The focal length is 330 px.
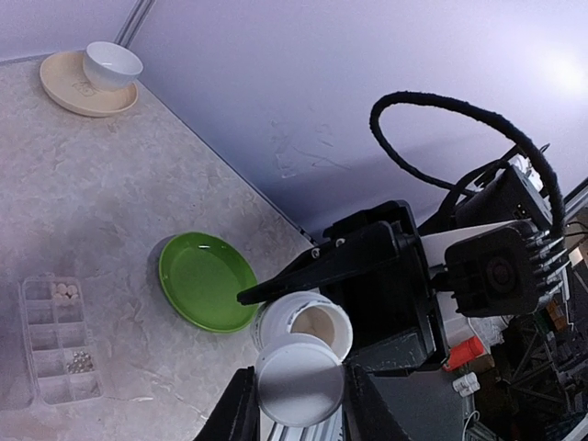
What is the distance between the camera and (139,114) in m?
0.55

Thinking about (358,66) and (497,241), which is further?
(358,66)

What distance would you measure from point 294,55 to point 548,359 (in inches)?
151.71

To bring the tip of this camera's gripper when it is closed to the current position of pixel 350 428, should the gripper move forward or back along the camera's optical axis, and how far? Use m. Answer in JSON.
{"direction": "back", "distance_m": 0.031}

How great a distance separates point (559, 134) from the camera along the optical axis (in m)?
0.50

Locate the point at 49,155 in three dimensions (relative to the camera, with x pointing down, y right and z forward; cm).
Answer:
(-9.0, -34.0, 35.3)

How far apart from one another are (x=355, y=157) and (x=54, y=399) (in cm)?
63.8

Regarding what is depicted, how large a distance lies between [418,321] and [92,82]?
0.61 m

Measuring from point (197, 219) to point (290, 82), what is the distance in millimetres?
342

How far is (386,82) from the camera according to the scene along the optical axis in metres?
0.57

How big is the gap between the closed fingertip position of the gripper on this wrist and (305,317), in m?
0.03

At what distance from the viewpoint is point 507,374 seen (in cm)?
280.1

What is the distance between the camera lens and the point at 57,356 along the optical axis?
0.23m

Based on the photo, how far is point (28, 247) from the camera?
0.27 metres

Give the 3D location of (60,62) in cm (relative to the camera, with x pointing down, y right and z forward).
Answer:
(-29.2, -43.1, 43.6)

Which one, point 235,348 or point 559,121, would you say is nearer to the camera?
point 235,348

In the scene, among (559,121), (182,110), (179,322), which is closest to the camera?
(179,322)

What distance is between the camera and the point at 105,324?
29.1 centimetres

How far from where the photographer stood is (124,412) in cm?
24.6

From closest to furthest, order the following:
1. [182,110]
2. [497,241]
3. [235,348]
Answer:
1. [497,241]
2. [235,348]
3. [182,110]

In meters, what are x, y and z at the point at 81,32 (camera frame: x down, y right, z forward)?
(-0.406, -0.461, 0.510)

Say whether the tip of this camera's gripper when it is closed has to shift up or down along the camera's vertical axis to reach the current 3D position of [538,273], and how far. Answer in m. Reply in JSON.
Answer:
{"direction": "up", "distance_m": 0.032}

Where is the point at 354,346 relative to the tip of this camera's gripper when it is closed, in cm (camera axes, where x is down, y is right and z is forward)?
(0.9, 2.7, 5.1)

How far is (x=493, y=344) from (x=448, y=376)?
17.5 cm

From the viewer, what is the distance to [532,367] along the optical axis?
271.8 centimetres

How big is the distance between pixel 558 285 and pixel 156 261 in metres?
0.41

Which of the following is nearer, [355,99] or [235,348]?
[235,348]
